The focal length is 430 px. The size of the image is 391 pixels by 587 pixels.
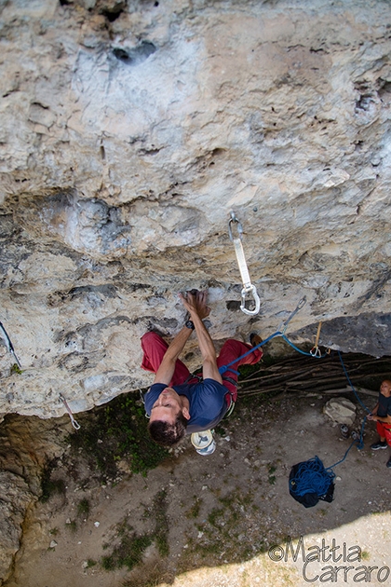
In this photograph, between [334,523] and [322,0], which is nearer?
[322,0]

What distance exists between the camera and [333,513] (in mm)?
5211

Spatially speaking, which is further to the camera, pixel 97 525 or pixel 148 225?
pixel 97 525

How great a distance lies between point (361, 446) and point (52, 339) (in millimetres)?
4536

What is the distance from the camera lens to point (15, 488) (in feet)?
16.9

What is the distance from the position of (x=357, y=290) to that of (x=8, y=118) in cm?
259

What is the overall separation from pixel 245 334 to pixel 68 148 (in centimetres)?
270

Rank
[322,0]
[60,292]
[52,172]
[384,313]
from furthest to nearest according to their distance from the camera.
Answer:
[384,313], [60,292], [52,172], [322,0]

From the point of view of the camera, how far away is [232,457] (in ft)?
18.8

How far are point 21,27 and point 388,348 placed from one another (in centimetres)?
417

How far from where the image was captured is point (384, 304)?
3510 millimetres

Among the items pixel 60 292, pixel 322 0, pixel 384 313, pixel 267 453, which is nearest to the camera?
pixel 322 0

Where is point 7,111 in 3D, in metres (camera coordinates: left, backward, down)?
(0.67, -1.51, -0.65)

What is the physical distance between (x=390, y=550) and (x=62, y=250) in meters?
5.02

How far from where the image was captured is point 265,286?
3.17 m

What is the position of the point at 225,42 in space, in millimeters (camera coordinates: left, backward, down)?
(-102, -1436, -850)

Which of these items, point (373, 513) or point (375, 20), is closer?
point (375, 20)

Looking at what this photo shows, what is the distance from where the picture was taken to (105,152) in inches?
64.5

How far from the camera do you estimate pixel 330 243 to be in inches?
94.0

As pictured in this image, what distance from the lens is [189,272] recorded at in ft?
8.51

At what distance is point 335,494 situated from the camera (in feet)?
17.6

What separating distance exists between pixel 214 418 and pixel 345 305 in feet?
4.59

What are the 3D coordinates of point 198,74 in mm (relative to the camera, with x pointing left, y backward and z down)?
(-11, -1479, -765)
